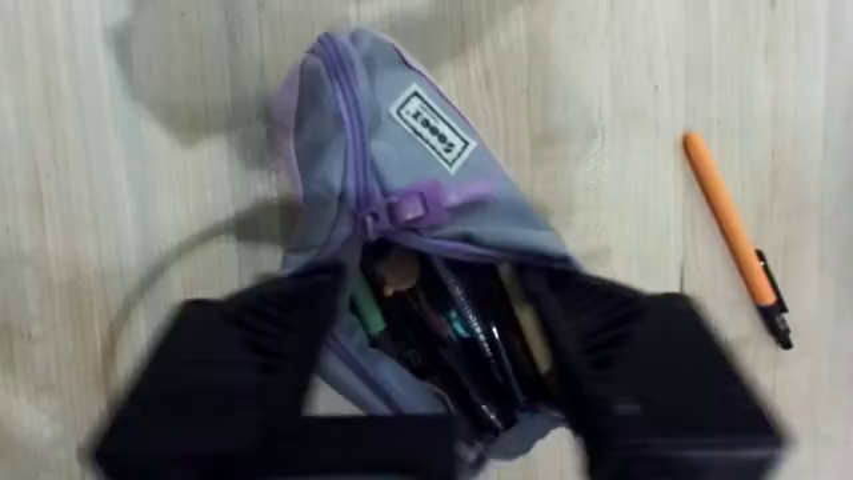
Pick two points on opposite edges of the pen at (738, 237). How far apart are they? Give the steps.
Real span ≈ 14.7 cm
Edge pixels: (689, 132), (791, 347)
Span in pixels = √((791 - 689)² + (347 - 132)²) = 238 px
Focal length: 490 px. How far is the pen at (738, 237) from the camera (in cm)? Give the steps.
Distance = focal length · real span / span in pixels = 490 · 14.7 / 238 = 30.3 cm
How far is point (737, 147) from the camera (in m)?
0.29
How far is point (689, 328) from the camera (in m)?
0.15
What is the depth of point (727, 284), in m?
0.29
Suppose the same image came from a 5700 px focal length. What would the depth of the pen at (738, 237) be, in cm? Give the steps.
Distance = focal length · real span / span in pixels = 5700 · 14.7 / 238 = 352.1 cm
